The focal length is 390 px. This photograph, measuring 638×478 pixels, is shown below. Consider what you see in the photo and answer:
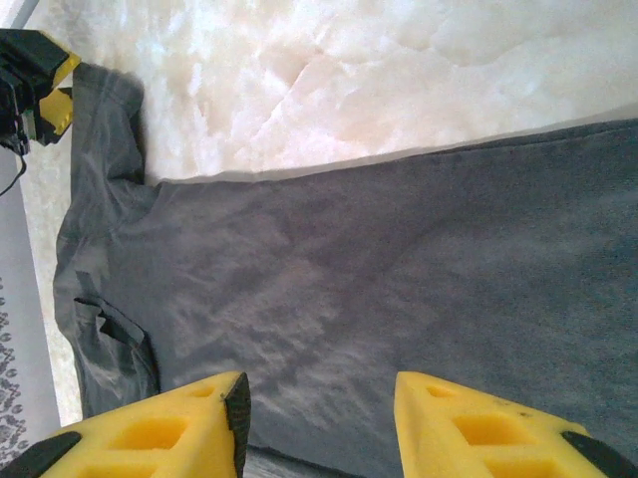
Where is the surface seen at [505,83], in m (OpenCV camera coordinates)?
(0.083, -0.071, 0.172)

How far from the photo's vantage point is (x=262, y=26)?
0.851ft

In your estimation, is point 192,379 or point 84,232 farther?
point 84,232

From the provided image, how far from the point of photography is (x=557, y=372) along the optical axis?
17.1 cm

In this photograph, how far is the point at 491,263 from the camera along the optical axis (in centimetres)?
18.4

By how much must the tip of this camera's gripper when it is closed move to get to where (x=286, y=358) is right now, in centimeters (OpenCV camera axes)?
(-2.4, 4.6, 18.5)

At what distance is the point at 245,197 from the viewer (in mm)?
287

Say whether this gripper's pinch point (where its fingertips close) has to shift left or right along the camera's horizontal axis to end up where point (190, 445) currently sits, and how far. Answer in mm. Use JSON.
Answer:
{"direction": "left", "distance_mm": 20}

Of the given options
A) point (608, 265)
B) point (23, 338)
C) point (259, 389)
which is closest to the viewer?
point (608, 265)

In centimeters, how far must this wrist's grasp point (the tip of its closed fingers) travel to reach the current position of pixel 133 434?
4.2

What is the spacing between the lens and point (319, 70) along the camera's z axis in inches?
9.22

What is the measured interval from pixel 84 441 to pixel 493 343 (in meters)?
0.176

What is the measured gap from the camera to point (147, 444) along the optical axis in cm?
7.1

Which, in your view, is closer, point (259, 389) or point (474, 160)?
point (474, 160)

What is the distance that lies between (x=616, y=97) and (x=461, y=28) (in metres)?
0.073

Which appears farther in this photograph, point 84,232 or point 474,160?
point 84,232

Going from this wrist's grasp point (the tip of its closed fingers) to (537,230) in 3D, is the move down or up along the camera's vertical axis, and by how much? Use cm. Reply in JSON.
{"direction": "up", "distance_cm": 4.1}

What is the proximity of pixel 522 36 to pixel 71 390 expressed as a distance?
0.693 meters

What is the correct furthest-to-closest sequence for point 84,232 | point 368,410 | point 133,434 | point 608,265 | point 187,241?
point 84,232 > point 187,241 > point 368,410 > point 608,265 > point 133,434

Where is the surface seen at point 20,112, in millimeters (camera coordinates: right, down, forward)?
(-281, -124, 364)

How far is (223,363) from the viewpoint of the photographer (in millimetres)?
327

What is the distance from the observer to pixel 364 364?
0.237 metres

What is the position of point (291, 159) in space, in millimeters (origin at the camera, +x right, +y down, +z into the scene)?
(-18, -54, 256)

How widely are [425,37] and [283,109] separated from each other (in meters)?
0.099

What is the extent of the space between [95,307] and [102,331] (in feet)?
0.132

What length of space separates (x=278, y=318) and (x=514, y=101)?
0.196 meters

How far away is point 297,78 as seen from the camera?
0.245m
